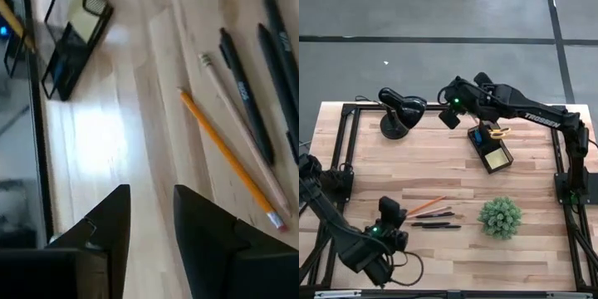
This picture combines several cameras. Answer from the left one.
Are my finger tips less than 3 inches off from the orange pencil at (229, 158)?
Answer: no
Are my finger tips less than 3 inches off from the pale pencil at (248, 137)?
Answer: no
